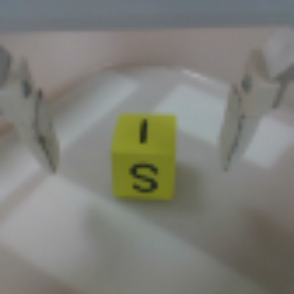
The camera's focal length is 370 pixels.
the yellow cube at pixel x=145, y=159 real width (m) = 0.03
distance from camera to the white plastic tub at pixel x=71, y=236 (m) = 0.18
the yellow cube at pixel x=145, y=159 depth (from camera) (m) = 0.18
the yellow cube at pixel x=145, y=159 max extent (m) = 0.04
